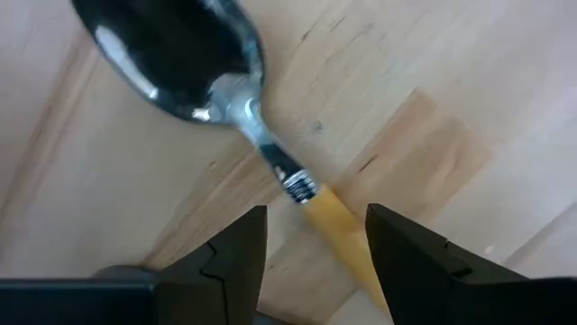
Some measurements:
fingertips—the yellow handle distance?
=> 0.3 inches.
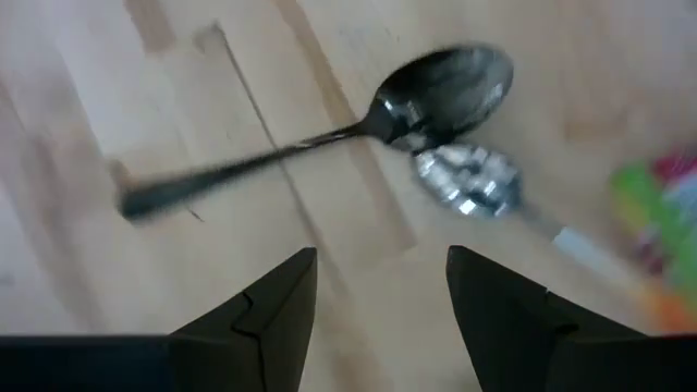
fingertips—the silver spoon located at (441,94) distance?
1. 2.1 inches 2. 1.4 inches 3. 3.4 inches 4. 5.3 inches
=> 3.
